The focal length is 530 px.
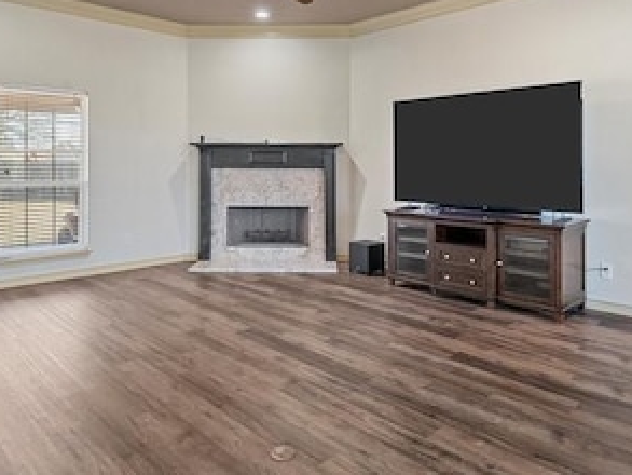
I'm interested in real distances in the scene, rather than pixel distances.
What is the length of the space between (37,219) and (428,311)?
404 cm

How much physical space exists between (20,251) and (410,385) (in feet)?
14.0

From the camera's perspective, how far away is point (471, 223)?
4.81m

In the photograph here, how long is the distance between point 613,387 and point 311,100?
14.9ft

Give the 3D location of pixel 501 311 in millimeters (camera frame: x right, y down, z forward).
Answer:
(1561, 575, 4648)

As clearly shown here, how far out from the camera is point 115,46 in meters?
5.80

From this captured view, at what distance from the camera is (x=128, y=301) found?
4.93 meters

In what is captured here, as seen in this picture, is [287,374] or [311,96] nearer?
[287,374]

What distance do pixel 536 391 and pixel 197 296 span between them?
3.07m

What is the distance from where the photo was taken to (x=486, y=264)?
477 centimetres

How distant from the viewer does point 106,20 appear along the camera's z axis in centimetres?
566

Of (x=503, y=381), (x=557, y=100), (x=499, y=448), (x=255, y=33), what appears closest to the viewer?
(x=499, y=448)

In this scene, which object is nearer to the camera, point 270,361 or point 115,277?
point 270,361

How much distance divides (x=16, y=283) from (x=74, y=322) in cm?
161

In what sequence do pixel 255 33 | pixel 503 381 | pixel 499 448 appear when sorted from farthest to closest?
pixel 255 33, pixel 503 381, pixel 499 448

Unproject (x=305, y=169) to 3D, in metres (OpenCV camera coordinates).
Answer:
(-0.13, -0.90, 6.62)

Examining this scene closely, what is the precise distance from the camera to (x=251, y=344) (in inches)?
152

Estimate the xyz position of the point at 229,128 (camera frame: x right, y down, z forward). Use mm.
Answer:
(-1081, -1413, 6561)

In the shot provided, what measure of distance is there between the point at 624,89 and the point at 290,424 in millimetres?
3705

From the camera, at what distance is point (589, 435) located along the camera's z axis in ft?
8.68

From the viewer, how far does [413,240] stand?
211 inches

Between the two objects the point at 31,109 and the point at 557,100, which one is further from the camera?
the point at 31,109

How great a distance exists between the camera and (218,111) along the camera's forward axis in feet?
21.4
